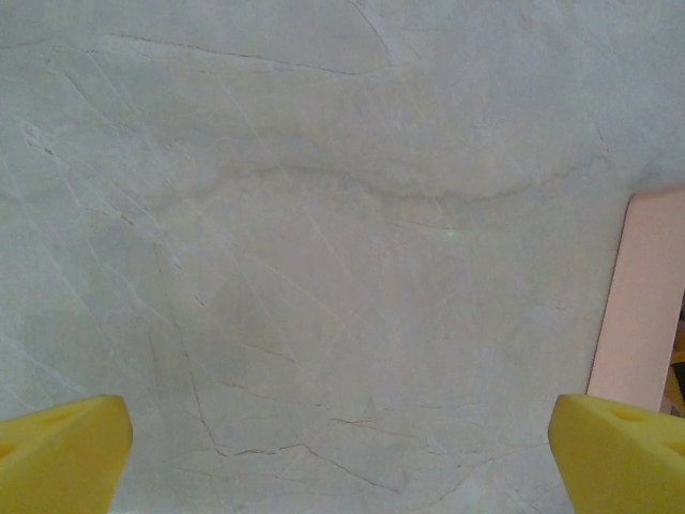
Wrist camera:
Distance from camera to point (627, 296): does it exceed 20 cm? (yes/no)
yes
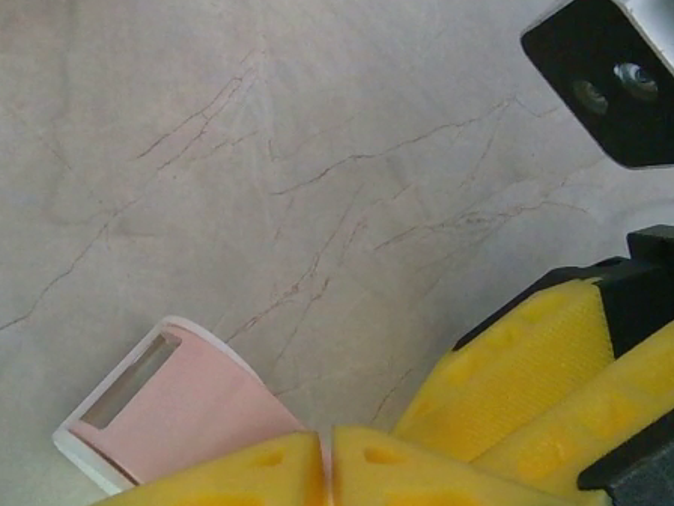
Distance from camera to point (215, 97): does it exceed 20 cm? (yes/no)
no
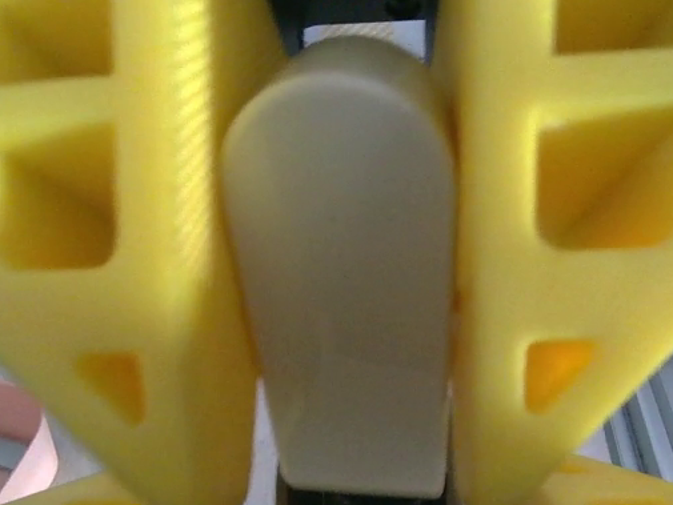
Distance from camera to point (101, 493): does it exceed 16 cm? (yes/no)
no
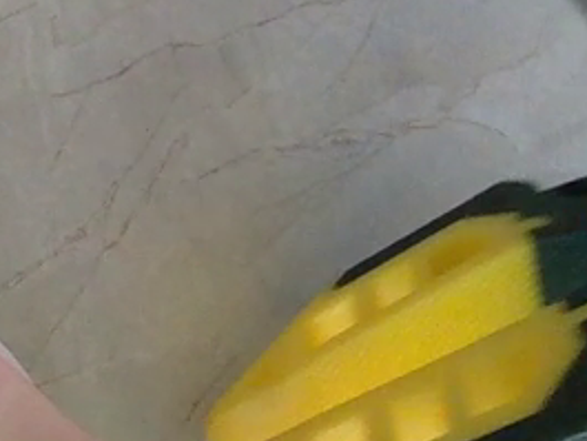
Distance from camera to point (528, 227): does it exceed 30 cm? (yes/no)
no
